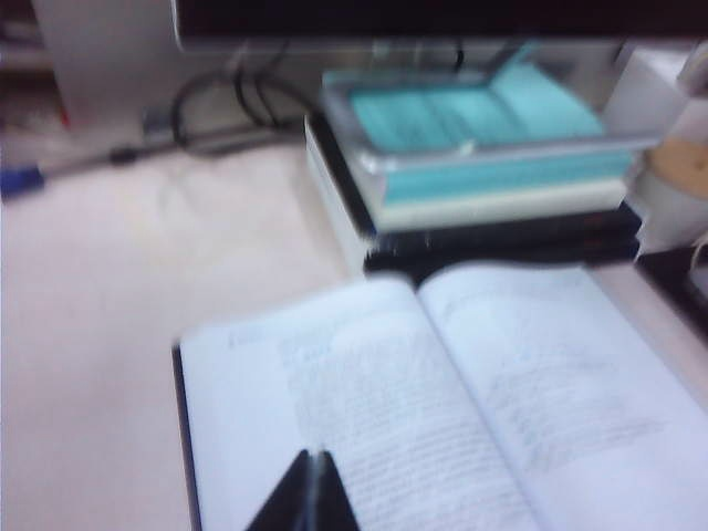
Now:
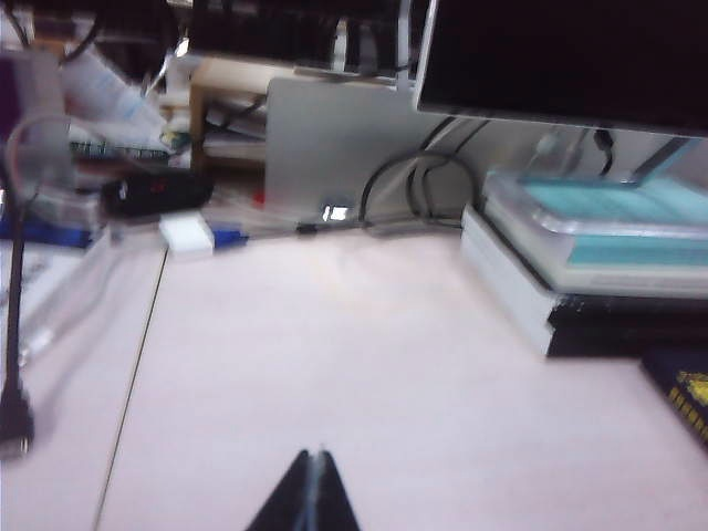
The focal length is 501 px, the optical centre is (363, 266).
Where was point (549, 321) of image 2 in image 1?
[365, 265]
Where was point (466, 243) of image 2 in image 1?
[309, 159]
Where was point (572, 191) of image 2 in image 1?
[410, 102]
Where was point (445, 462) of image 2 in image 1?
[231, 442]
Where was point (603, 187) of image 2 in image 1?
[449, 90]
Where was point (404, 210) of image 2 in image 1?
[242, 120]
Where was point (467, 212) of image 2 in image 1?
[307, 125]
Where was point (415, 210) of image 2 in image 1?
[255, 119]
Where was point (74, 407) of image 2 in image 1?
out of view
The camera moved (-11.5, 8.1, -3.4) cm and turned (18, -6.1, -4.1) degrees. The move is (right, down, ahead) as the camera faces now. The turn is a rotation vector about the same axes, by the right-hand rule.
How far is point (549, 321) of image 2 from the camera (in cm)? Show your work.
Same point in image 1: (365, 265)
Lens distortion: small
Corrected for the turn = (365, 265) rotated by (-18, 6.1, 4.1) degrees = (415, 430)
Disparity in x = 415 - 549 = -134 px
Pixels from centre = 415 - 363 = 52 px
Depth = (focal length * move right - pixels from centre * move ahead) / disparity = (501 * (-11.5) - 52 * (-3.4)) / (-134) = (-5761.5 - (-176.8)) / (-134) = -5584.7 / (-134) = 41.7 cm
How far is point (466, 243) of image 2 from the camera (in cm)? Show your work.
Same point in image 1: (309, 159)
Lens distortion: small
Corrected for the turn = (309, 159) rotated by (-18, 6.1, 4.1) degrees = (365, 317)
Disparity in x = 365 - 466 = -101 px
Pixels from centre = 365 - 363 = 2 px
Depth = (focal length * move right - pixels from centre * move ahead) / disparity = (501 * (-11.5) - 2 * (-3.4)) / (-101) = (-5761.5 - (-6.8)) / (-101) = -5754.7 / (-101) = 57.0 cm
